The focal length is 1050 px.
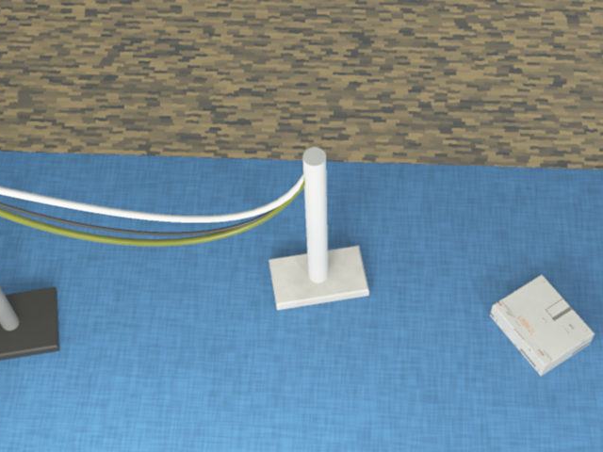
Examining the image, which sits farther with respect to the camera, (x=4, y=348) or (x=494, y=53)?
(x=494, y=53)

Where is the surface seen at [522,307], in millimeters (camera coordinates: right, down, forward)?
(260, 96, 1228)

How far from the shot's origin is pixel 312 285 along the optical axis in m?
1.267

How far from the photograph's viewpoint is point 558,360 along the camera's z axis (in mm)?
1202

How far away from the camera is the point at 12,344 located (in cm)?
123.8

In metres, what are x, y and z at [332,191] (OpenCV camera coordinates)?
(0.040, -0.045, 1.356)

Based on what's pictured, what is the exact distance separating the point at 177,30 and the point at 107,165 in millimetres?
1441

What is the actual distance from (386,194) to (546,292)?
0.245m

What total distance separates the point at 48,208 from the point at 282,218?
0.996ft

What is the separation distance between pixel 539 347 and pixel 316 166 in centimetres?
35.6

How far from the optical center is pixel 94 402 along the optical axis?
1.212m

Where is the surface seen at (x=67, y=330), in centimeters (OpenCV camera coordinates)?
(-28.2, 12.6, 126.3)

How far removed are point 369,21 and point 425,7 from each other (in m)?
0.157

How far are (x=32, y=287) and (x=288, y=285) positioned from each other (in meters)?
0.318

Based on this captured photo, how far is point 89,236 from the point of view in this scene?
1.119 m

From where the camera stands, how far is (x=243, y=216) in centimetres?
113.3

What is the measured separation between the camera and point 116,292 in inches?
50.70

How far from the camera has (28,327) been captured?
124.9cm

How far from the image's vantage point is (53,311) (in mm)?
1260
